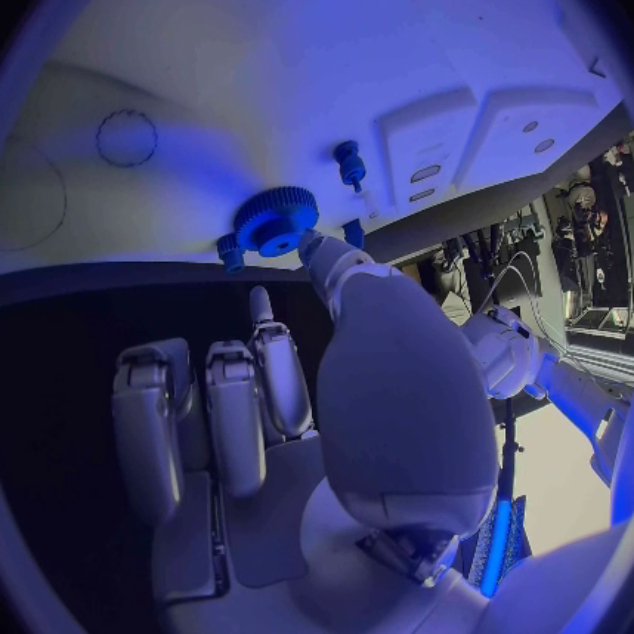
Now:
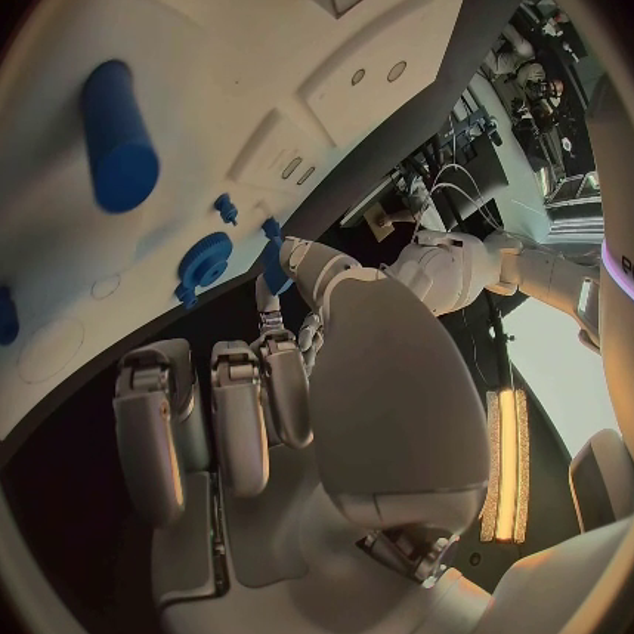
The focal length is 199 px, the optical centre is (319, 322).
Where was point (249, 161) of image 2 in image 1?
[416, 122]
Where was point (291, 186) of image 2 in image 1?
[404, 197]
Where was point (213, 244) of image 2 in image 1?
[297, 203]
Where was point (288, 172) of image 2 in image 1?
[419, 176]
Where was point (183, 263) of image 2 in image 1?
[251, 205]
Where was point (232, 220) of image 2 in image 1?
[355, 183]
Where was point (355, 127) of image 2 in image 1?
[482, 175]
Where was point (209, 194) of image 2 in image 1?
[345, 124]
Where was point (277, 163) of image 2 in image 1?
[425, 154]
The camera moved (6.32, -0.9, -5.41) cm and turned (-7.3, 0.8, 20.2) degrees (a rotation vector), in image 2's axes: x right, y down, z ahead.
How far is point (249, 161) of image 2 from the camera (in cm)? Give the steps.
Same point in image 1: (416, 122)
Lens distortion: too large to triangulate
Depth ~ 11.4 cm
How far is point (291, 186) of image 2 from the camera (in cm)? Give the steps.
Same point in image 1: (404, 197)
Lens distortion: too large to triangulate
Depth ~ 19.4 cm
